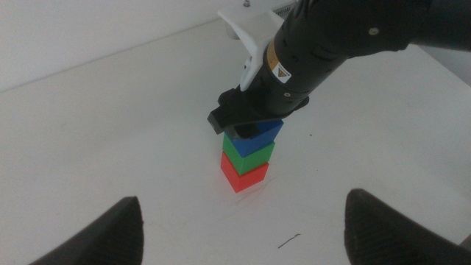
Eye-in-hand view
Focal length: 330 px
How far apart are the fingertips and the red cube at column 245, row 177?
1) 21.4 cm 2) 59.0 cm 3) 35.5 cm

3

